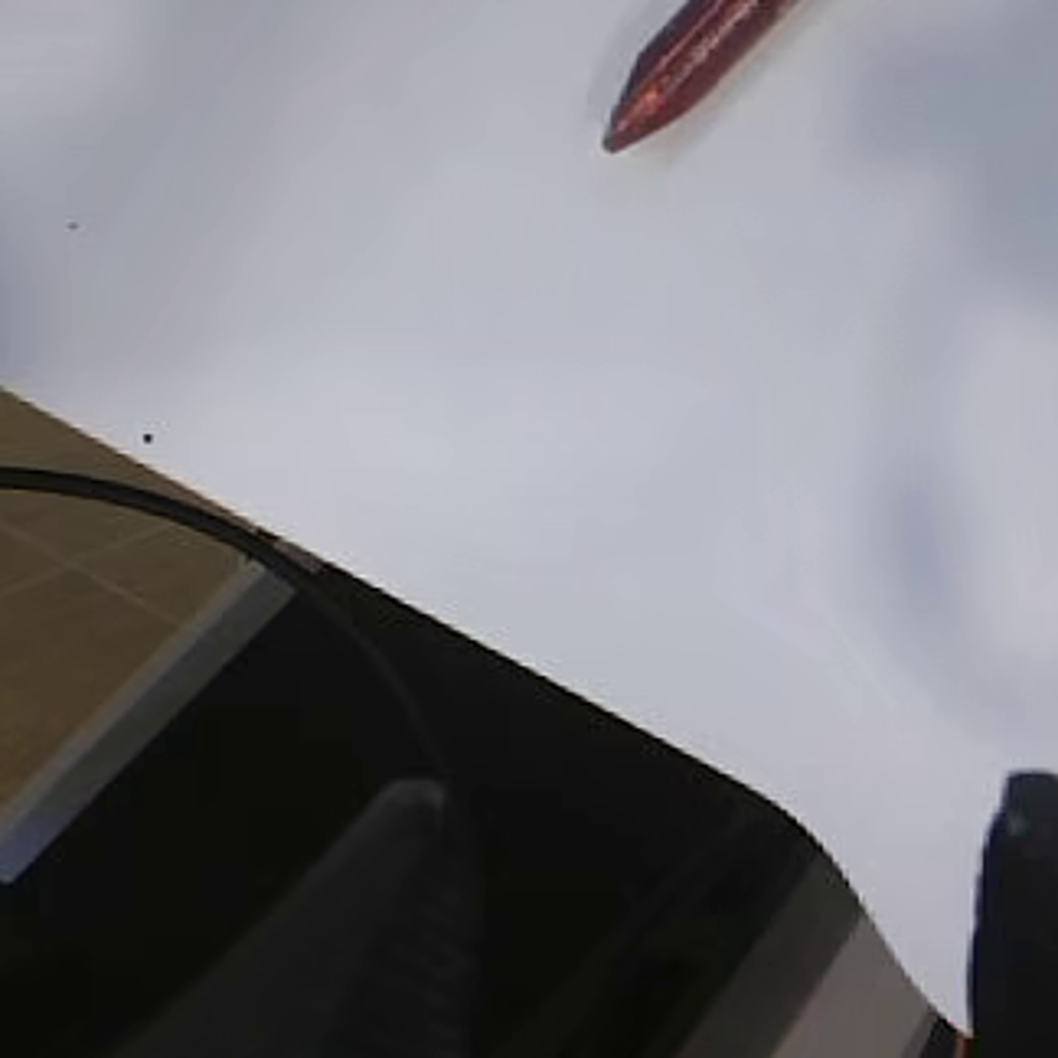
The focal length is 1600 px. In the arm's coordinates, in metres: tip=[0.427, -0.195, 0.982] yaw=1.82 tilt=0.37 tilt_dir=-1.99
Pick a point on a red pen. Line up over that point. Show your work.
Red pen: at (664, 83)
Spot straight below the gripper: (984, 429)
Gap right in the image: about -0.060 m
Gap up in the image: about 0.064 m
Image right, in the arm's axes = (cos(yaw), sin(yaw)) = (cos(1.82), sin(1.82)) = (-0.247, 0.969)
Image up, in the arm's axes = (-sin(yaw), cos(yaw)) = (-0.969, -0.247)
Move = gap right * image right + gap up * image up = -0.060 * (-0.247, 0.969) + 0.064 * (-0.969, -0.247) = (-0.047, -0.074) m
Target = tip + move = (0.427, -0.195) + (-0.047, -0.074) = (0.380, -0.269) m
Length of the move = sqrt((-0.047)^2 + (-0.074)^2) = 0.088 m
Lined up to begin with (within 0.02 m)? 0.088 >= 0.02, so no
